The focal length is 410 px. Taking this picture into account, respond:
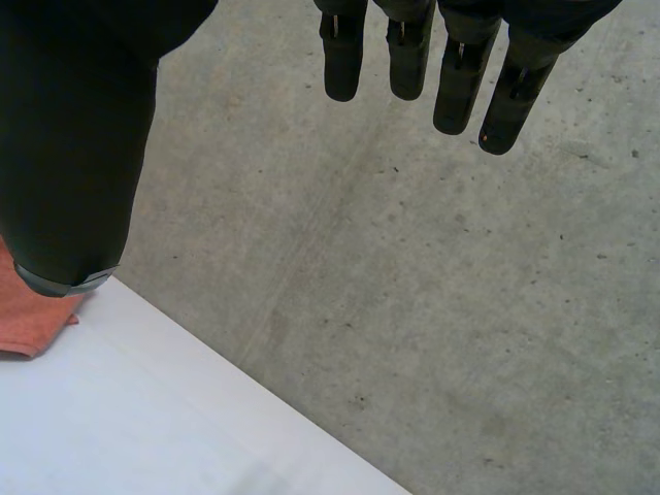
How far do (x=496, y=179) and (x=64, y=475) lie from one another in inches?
24.70

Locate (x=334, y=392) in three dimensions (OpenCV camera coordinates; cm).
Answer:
(1.3, 24.1, 66.0)

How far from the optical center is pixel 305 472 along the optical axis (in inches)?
20.51

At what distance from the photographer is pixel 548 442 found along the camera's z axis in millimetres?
572

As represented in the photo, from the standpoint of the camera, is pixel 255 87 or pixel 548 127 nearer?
pixel 548 127

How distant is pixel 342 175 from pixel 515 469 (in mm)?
514

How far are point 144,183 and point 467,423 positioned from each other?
2.330ft

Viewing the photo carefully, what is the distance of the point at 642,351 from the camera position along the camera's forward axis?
54.9cm

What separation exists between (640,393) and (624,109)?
1.302ft

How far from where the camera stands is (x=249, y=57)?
0.75 metres

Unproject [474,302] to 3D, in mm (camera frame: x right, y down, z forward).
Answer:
(224, 89, 613)

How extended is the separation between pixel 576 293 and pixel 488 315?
0.12 meters

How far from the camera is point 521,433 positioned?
582mm

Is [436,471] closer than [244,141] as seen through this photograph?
Yes

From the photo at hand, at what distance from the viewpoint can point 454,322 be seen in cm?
61.8

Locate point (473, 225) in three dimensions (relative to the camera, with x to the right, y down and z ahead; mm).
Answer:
(226, -29, 621)

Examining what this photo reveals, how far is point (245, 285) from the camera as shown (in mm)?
717

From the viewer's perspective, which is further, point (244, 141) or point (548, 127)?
point (244, 141)

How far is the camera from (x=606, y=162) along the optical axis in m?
0.58

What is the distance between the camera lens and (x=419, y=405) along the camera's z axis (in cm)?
62.3

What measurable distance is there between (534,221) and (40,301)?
2.268 feet
